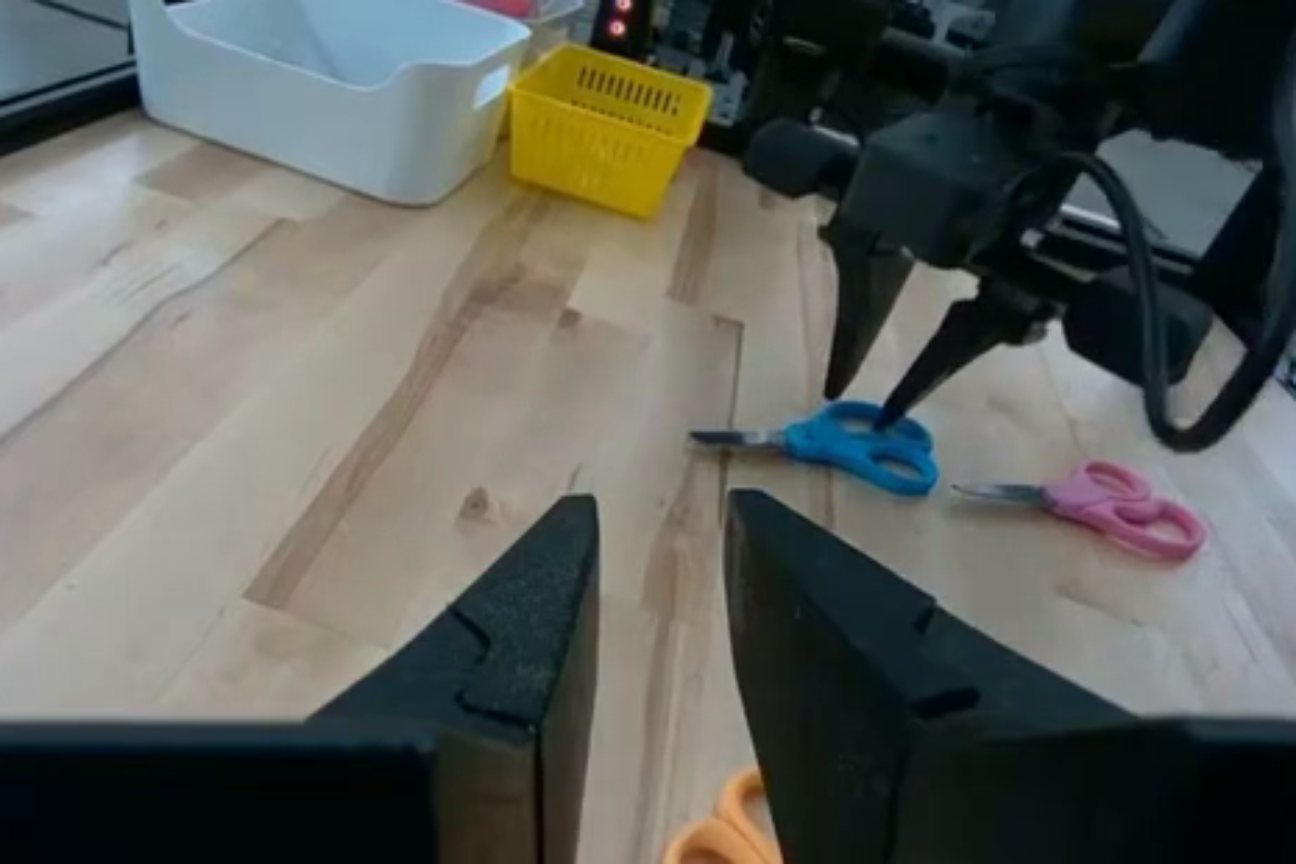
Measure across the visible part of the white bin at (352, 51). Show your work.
True span ≈ 20.2 cm
Edges: (128, 3), (496, 126)
Span in pixels = √((496 − 128)² + (126 − 3)²) = 388 px
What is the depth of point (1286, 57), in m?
0.253
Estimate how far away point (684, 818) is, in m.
0.230
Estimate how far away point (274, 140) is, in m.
0.480
